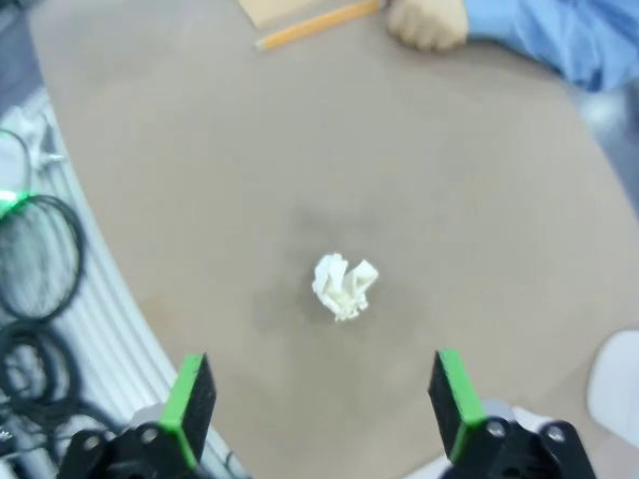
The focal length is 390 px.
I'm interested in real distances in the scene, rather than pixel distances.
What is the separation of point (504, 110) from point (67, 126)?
56.4cm

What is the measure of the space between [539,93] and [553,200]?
0.14 m

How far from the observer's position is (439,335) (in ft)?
1.32

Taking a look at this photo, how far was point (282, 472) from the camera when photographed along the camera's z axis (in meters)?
0.40

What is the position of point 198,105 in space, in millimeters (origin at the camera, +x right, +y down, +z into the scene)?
(-143, -159, 429)

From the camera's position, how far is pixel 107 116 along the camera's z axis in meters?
0.43

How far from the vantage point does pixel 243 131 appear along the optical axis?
42.4 centimetres

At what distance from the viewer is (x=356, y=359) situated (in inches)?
15.88

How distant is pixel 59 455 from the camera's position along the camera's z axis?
0.53m

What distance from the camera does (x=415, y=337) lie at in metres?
0.40

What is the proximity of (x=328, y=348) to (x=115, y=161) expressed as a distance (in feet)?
1.11

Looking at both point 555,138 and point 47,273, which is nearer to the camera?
point 555,138

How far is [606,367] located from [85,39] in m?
0.83

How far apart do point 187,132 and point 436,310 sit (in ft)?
1.14

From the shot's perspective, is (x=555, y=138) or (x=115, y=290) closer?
(x=555, y=138)

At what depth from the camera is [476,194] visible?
1.344ft

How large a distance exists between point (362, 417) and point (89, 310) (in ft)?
1.54

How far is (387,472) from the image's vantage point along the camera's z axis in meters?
0.39

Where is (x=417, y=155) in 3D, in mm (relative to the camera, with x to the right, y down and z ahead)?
(108, -93, 415)

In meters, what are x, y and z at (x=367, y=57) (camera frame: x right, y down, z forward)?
(0.055, -0.216, 0.426)

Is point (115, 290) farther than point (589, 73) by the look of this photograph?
Yes
